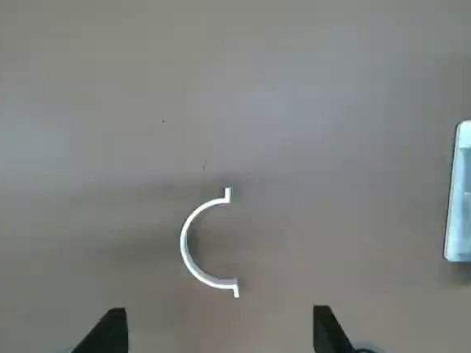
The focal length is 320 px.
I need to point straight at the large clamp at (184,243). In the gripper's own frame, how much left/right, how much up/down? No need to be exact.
Go 9 cm left and 7 cm down.
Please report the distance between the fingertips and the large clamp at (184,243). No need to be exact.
Distance is 41 cm.
